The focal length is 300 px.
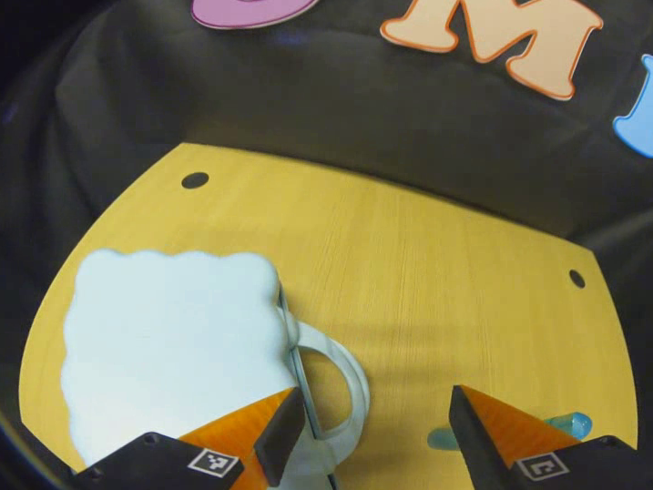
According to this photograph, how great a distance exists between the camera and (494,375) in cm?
27.3

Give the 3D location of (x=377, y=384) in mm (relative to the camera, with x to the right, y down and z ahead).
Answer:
(47, 163, 264)

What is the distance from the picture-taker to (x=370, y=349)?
0.29 meters

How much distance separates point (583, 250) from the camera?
0.48 meters

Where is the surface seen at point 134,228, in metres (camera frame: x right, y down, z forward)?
(-0.297, -0.036, 0.376)

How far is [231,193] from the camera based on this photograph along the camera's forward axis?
45.4cm

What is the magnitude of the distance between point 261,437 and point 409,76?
47.0 centimetres

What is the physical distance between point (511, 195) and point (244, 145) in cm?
52.0

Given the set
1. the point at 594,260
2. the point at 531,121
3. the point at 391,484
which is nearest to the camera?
the point at 391,484

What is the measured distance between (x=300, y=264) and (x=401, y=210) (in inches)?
8.29

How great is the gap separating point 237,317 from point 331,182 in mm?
368

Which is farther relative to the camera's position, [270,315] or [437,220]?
[437,220]

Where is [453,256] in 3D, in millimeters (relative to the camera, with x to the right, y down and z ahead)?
(189, 17, 408)

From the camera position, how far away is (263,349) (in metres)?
0.17

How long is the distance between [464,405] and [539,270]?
0.46 meters

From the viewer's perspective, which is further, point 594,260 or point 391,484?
point 594,260

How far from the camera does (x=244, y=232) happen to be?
1.291 feet

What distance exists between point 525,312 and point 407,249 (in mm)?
215

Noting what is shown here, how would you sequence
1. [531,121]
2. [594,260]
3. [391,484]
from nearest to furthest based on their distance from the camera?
[391,484], [531,121], [594,260]

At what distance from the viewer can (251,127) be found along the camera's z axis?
49.1 centimetres

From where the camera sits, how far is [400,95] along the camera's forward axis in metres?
0.38

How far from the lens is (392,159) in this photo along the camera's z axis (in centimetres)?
47.8
